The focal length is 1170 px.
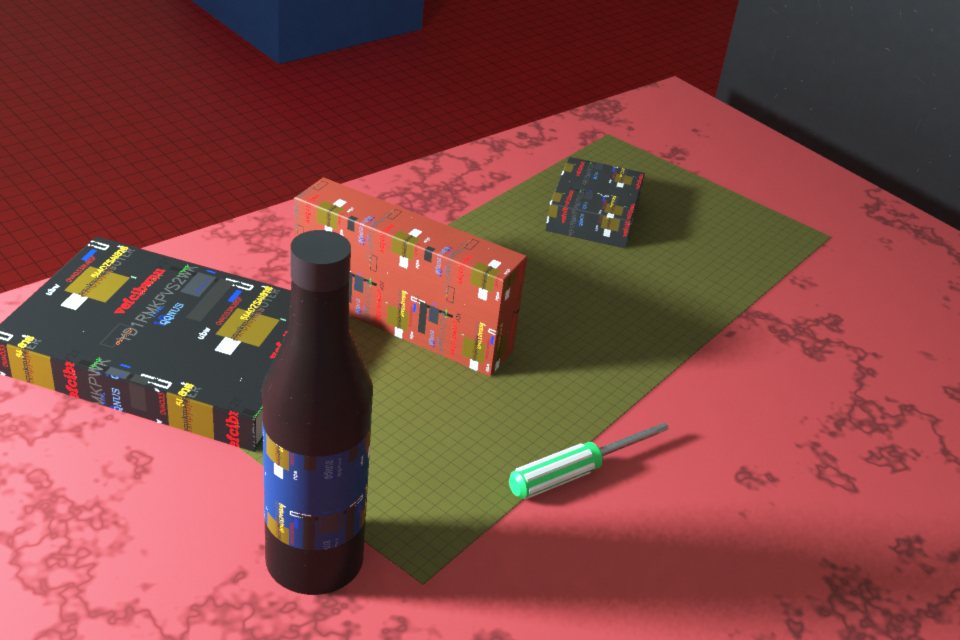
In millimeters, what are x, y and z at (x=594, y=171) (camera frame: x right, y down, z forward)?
(105, -136, 1074)

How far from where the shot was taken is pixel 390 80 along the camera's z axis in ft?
9.52

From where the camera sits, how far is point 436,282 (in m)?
0.85

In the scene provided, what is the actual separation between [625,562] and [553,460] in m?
0.08

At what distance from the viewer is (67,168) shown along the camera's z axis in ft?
8.00

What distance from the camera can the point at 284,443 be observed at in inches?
24.79

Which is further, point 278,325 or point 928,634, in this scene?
point 278,325

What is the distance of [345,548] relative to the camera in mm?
686

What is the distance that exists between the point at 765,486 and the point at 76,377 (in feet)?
1.57

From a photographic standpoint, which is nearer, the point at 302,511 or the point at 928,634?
the point at 302,511

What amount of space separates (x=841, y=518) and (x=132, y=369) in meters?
0.49

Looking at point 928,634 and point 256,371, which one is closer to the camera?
point 928,634

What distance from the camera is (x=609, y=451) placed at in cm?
80.7

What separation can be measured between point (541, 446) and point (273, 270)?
0.28 m

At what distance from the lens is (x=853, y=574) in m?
0.76

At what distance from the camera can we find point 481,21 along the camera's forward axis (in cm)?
324.0

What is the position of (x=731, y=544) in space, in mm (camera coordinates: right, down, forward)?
(164, 147, 766)
